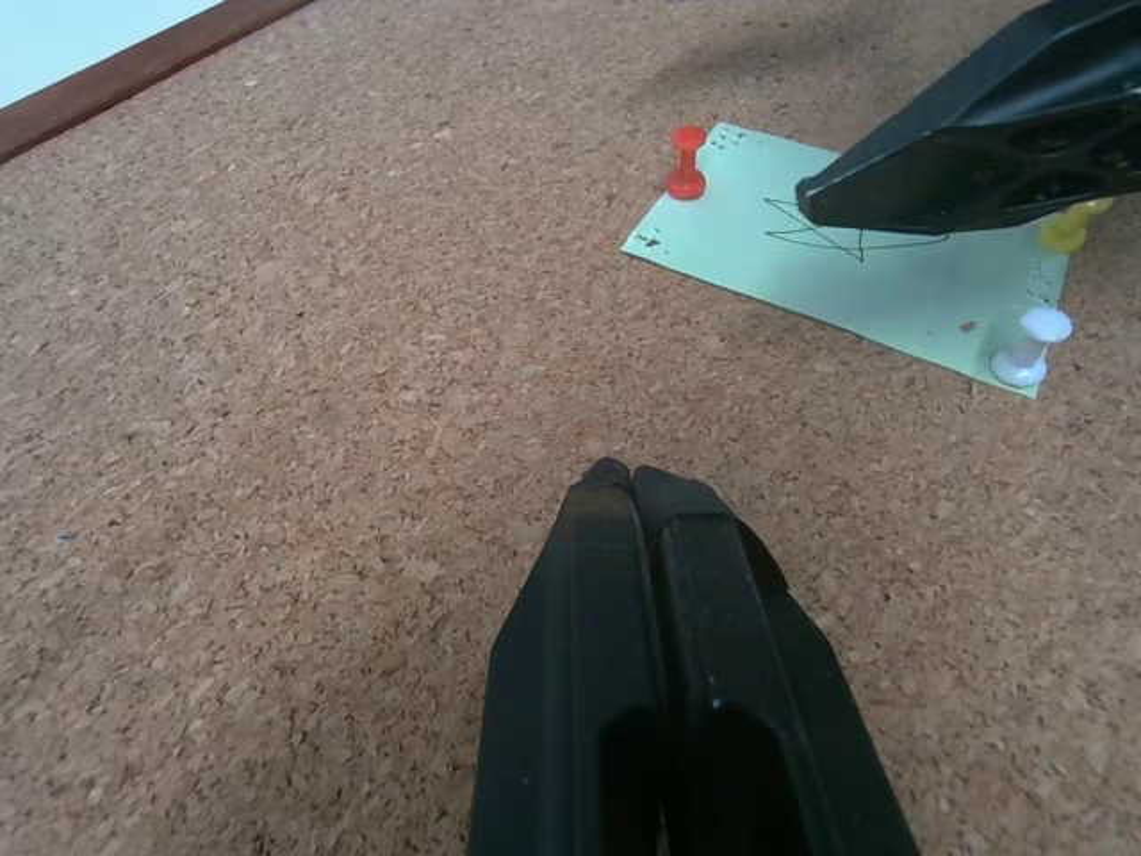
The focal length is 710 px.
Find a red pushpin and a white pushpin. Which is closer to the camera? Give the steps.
Red pushpin: pixel (687, 182), depth ≈ 14.6 cm
White pushpin: pixel (1020, 366), depth ≈ 11.5 cm
Depths: 11.5 < 14.6
Closer to the camera: white pushpin
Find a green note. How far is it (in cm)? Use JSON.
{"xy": [945, 298], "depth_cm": 12.9}
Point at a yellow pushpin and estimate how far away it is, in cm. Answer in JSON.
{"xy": [1063, 232], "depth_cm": 13.4}
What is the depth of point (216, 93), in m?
0.175
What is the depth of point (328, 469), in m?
0.112
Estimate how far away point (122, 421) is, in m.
0.119
